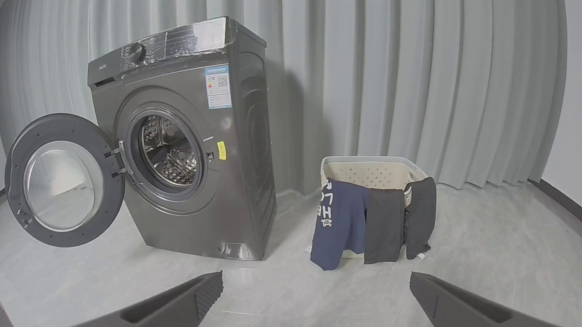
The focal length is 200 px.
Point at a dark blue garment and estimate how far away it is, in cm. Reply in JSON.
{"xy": [340, 220], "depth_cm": 63.4}
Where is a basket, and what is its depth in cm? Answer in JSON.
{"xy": [369, 172], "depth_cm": 87.9}
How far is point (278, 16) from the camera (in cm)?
85.1
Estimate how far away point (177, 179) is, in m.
0.740
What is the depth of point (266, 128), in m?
0.836
